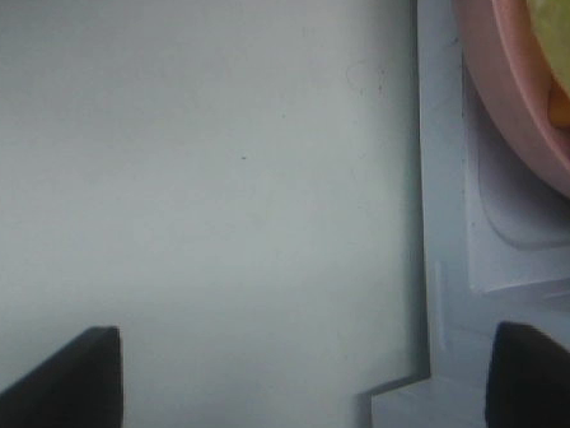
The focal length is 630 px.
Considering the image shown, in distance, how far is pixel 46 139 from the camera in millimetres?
231

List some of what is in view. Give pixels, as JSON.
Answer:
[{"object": "plate", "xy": [536, 167]}]

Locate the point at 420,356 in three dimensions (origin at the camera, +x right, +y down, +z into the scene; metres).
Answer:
(0.067, 0.070, 0.314)

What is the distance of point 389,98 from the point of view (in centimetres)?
29.9

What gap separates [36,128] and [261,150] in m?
0.09

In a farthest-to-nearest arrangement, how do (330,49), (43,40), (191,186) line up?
1. (330,49)
2. (191,186)
3. (43,40)

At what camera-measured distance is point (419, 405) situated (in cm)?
25.4

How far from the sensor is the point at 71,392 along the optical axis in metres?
0.10

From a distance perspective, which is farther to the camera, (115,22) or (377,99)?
(377,99)

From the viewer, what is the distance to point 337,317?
0.951ft

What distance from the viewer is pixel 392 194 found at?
301 millimetres

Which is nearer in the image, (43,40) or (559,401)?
(559,401)

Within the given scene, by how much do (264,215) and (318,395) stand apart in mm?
85

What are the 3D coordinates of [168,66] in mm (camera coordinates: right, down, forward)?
(-46, -58, 251)

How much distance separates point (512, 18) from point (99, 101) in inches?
6.39

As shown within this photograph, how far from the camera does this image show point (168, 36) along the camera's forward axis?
250 millimetres

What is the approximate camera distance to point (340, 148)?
0.29 meters

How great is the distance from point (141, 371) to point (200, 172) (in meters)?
0.08
